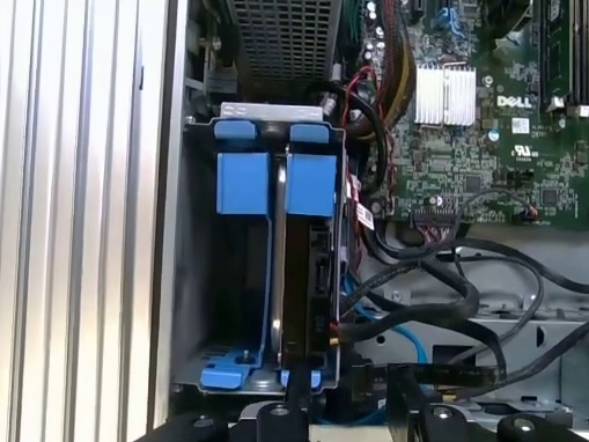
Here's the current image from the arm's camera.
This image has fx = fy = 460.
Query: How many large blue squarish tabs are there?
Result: There are two large blue squarish tabs.
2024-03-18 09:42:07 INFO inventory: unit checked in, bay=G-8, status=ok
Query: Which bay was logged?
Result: Bay G-8
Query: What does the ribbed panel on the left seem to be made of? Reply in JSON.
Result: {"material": "metal"}
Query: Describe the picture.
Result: It shows the inside of an open Dell computer, with blue drive holders, a tangle of cables and a green circuit board.
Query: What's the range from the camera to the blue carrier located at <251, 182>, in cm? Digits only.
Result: 19.9
